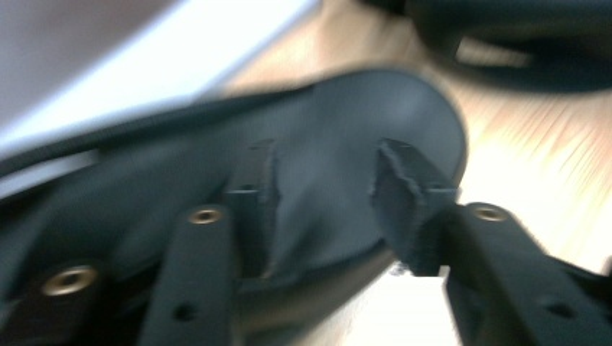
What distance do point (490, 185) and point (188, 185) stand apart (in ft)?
0.538

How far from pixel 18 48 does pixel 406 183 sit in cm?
22.4

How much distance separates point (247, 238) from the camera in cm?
7.8

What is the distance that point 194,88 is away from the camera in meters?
0.178

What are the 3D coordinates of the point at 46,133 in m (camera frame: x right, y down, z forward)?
(-0.133, -0.021, 0.160)

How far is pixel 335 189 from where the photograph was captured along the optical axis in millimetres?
165

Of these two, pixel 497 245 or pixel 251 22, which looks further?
pixel 251 22

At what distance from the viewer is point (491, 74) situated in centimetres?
18.9

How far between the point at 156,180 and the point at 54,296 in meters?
0.108

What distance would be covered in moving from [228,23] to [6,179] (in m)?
0.141

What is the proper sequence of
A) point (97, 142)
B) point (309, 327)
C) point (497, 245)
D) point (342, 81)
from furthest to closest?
point (342, 81), point (97, 142), point (309, 327), point (497, 245)

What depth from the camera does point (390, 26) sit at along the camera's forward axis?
0.213m

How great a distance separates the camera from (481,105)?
7.63 inches

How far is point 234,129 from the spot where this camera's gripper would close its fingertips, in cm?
8.2

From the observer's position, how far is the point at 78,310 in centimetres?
5.3

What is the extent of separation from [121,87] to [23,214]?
0.258 feet

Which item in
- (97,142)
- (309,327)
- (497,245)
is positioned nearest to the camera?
(497,245)

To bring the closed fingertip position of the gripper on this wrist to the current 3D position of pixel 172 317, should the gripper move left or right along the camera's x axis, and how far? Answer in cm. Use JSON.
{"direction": "left", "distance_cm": 2.6}

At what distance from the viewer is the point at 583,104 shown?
0.199m

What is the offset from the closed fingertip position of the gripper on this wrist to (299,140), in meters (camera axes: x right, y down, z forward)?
(-0.008, -0.014, 0.067)

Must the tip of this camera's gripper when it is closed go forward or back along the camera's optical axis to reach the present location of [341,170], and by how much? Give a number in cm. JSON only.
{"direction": "forward", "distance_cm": 6.1}

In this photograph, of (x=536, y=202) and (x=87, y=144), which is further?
(x=536, y=202)

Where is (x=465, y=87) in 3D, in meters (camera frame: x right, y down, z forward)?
(0.101, -0.055, 0.198)

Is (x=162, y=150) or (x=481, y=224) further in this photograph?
(x=162, y=150)

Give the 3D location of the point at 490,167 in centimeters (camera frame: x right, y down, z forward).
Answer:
(10.5, -0.3, 17.8)

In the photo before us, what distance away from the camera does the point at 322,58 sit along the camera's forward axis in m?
0.199

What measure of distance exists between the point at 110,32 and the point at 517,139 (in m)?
0.252
